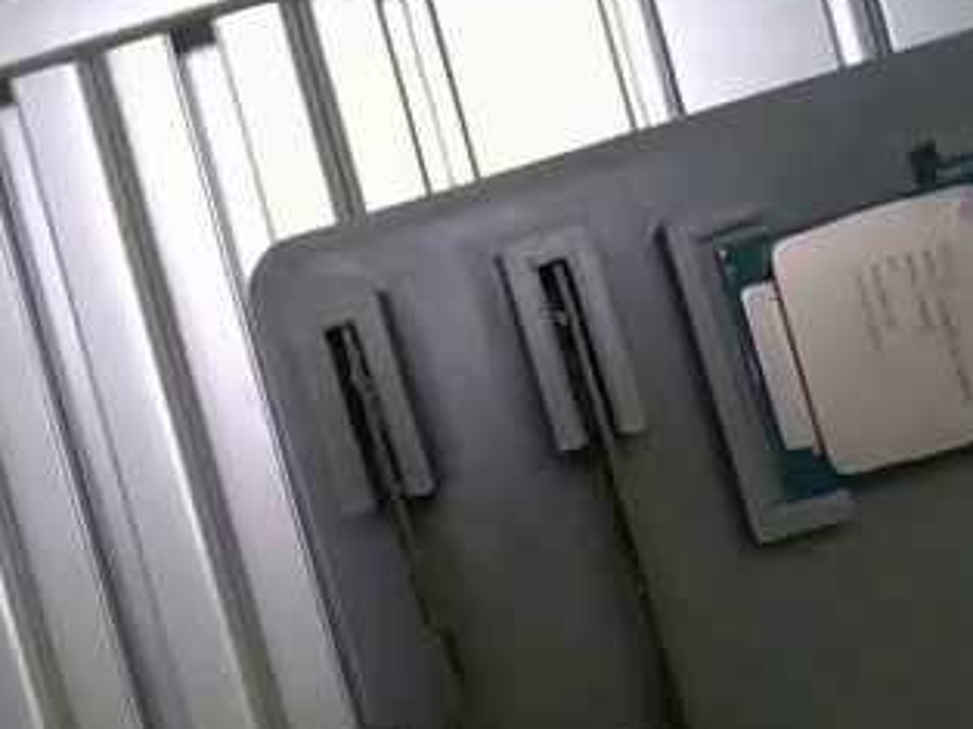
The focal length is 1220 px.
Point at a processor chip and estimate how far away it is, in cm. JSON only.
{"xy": [900, 305], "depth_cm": 20.3}
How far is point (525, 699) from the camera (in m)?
0.221
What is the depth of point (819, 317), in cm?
20.3
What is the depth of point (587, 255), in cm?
19.6
